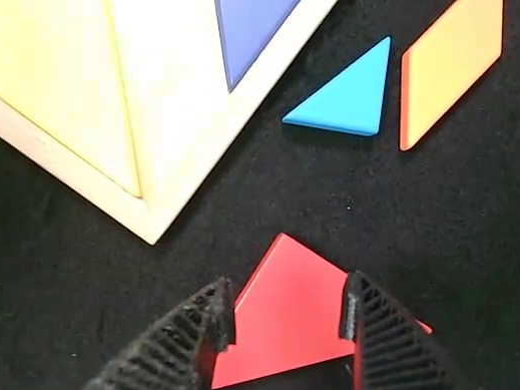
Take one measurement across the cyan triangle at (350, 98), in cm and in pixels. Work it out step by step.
True size ≈ 2.4 cm
Endpoints: (334, 77), (377, 132)
Size in pixels = sqrt((377 - 334)^2 + (132 - 77)^2) = 70 px
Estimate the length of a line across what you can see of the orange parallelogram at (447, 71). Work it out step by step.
True size ≈ 2.6 cm
Endpoints: (415, 40), (467, 90)
Size in pixels = sqrt((467 - 415)^2 + (90 - 40)^2) = 72 px
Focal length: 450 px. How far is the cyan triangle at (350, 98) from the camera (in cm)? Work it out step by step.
Distance from the camera = focal length * true size / size in pixels = 450 * 2.4 / 70 = 15.4 cm
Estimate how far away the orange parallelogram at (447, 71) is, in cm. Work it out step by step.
Distance from the camera = focal length * true size / size in pixels = 450 * 2.6 / 72 = 16.2 cm
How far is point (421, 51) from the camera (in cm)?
16.2
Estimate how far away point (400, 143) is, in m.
0.17
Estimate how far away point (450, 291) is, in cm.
17.8
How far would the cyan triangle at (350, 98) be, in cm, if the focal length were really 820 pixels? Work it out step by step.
Distance from the camera = focal length * true size / size in pixels = 820 * 2.4 / 70 = 28.1 cm
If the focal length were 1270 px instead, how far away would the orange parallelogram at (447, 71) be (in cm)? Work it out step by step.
Distance from the camera = focal length * true size / size in pixels = 1270 * 2.6 / 72 = 45.9 cm
